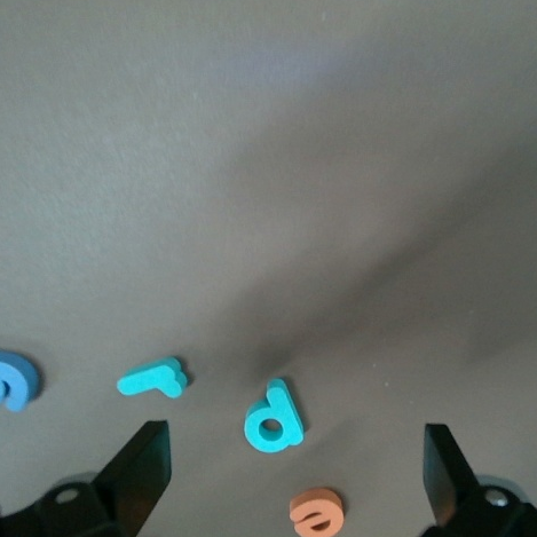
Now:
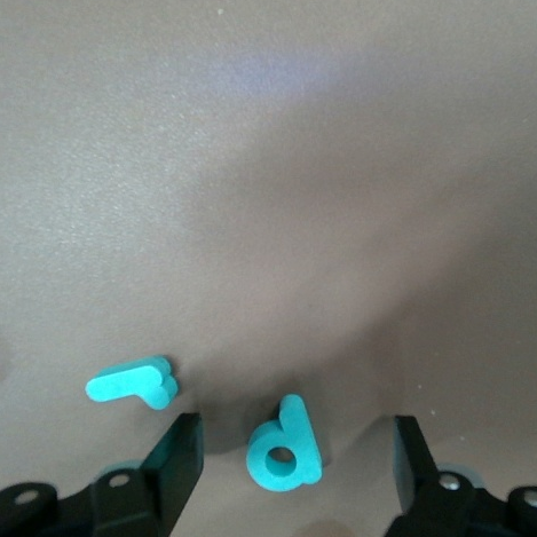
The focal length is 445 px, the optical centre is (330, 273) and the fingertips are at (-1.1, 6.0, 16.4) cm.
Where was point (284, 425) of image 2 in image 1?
[271, 402]
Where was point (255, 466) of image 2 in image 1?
[251, 434]
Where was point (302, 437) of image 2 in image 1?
[286, 411]
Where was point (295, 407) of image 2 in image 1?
[279, 388]
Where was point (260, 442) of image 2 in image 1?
[254, 416]
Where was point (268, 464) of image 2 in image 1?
[261, 432]
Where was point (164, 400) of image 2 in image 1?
[177, 390]
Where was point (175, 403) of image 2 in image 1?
[187, 391]
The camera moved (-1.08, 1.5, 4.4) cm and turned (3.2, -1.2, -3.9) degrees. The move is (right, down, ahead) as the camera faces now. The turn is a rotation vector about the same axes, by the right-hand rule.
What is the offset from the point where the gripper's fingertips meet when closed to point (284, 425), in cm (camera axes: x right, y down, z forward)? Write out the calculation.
Same point in image 1: (271, 402)
Lens distortion: small
Corrected for the turn = (271, 402) rotated by (-3.2, 1.2, 3.9) degrees = (270, 425)
Parallax in x = 270 − 284 = -14 px
Pixels from centre = 270 − 330 = -60 px
Depth = (focal length × move right − pixels from centre × move ahead) ÷ parallax = (445 × (-1.08) − (-60) × 4.4) ÷ (-14) = (-480.6 − (-264)) ÷ (-14) = -216.6 ÷ (-14) = 15.5 cm
Right of the camera = (x − centre x) × depth ÷ focal length = (284 − 330) × 15.5 ÷ 445 = -1.6 cm
Down from the camera = (y − centre y) × depth ÷ focal length = (425 − 273) × 15.5 ÷ 445 = 5.3 cm
From the fingertips = (right, down, depth) − fingertips = (-1.6, 5.3, 15.5) − (-1.1, 6.0, 16.4) = (-0.5, -0.7, -0.9) cm
Between the fingers? yes
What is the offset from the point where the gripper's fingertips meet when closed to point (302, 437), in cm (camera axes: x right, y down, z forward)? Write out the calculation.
Same point in image 1: (286, 411)
Lens distortion: small
Corrected for the turn = (286, 411) rotated by (-3.2, 1.2, 3.9) degrees = (284, 435)
Parallax in x = 284 − 302 = -18 px
Pixels from centre = 284 − 330 = -46 px
Depth = (focal length × move right − pixels from centre × move ahead) ÷ parallax = (445 × (-1.08) − (-46) × 4.4) ÷ (-18) = (-480.6 − (-202.4)) ÷ (-18) = -278.2 ÷ (-18) = 15.5 cm
Right of the camera = (x − centre x) × depth ÷ focal length = (302 − 330) × 15.5 ÷ 445 = -1.0 cm
Down from the camera = (y − centre y) × depth ÷ focal length = (437 − 273) × 15.5 ÷ 445 = 5.7 cm
From the fingertips = (right, down, depth) − fingertips = (-1.0, 5.7, 15.5) − (-1.1, 6.0, 16.4) = (0.1, -0.3, -0.9) cm
Between the fingers? yes
